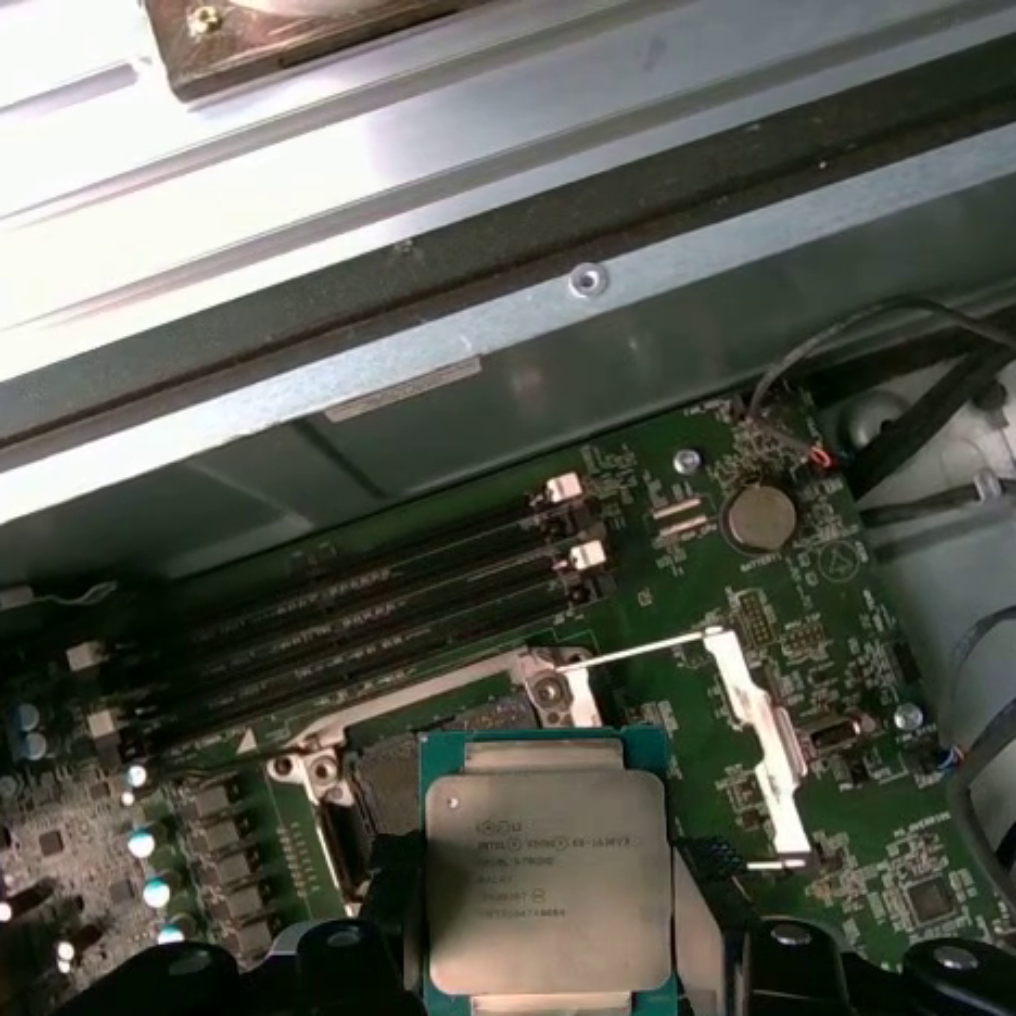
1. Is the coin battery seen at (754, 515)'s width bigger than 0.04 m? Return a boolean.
false
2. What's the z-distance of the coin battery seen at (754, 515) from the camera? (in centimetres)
Approximately 25.7 cm.
